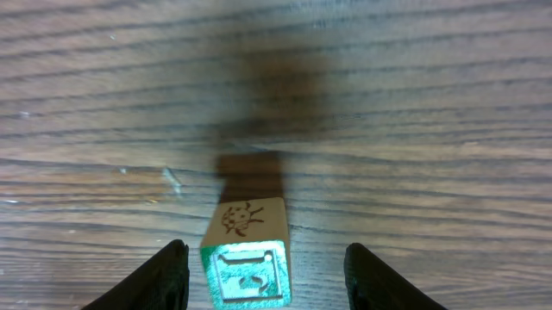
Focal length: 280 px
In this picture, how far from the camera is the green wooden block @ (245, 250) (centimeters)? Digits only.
9.5

